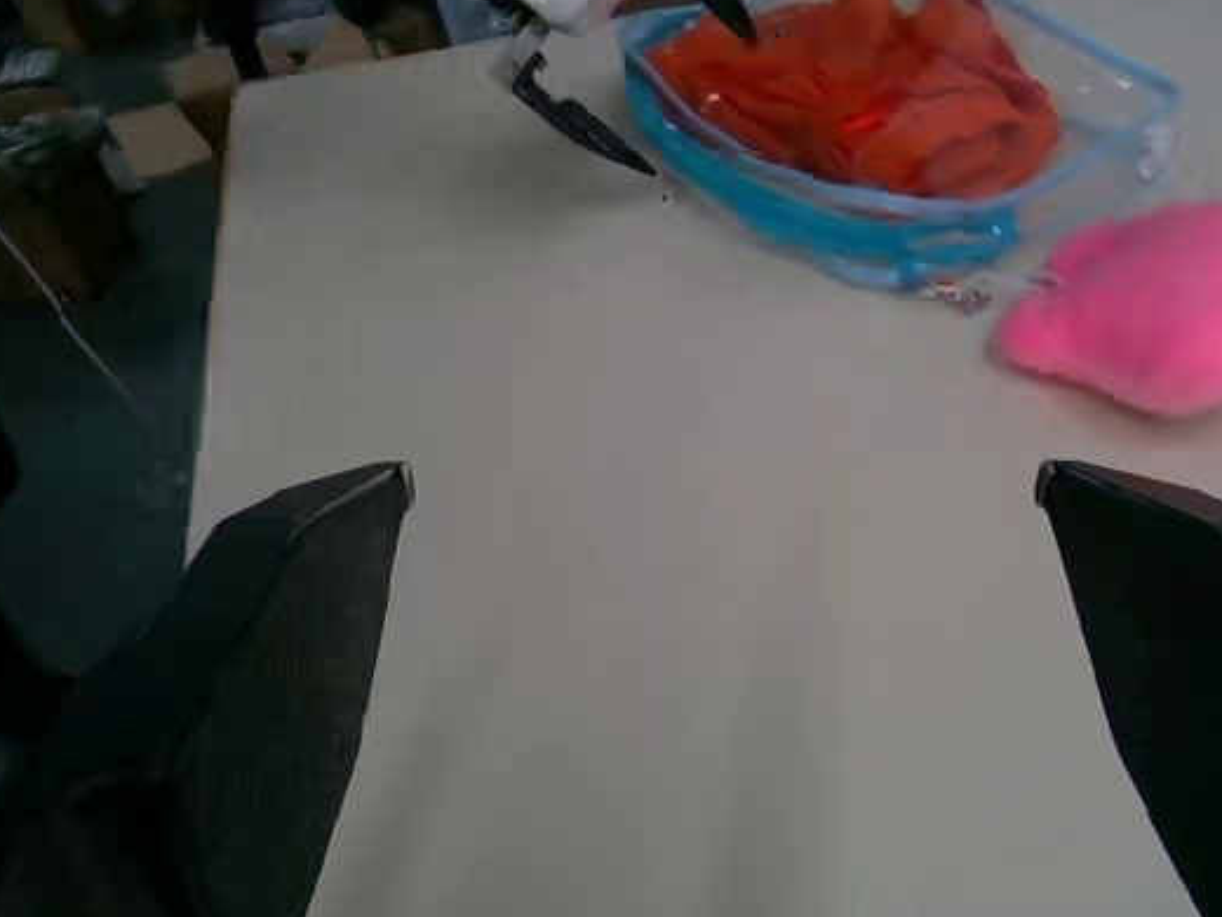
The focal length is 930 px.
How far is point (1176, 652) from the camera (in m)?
0.077
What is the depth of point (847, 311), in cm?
37.1
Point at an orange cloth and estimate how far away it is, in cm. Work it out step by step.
Position in the image: (868, 95)
Edge pixels: (660, 46), (1056, 110)
Size in pixels = √((1056 − 660)² + (110 − 46)²) = 401 px
Physical size ≈ 19.8 cm
Distance from the camera = focal length × physical size / size in pixels = 930 × 19.8 / 401 = 45.9 cm
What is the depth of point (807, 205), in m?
0.390
